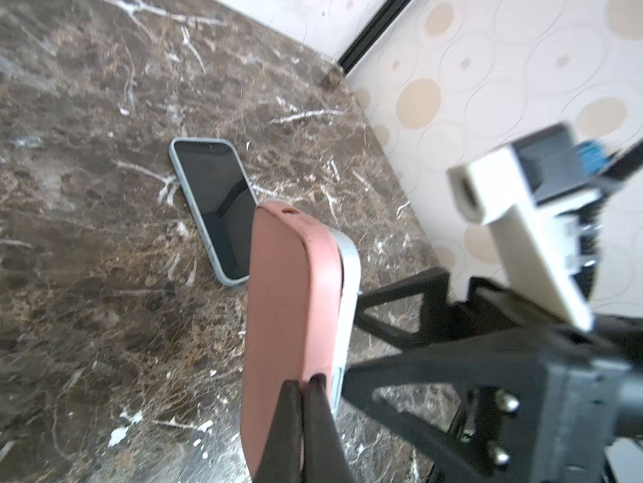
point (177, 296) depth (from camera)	22 cm
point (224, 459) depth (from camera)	20 cm
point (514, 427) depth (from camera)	11 cm
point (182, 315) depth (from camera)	21 cm
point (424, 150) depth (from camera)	68 cm
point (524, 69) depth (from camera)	54 cm
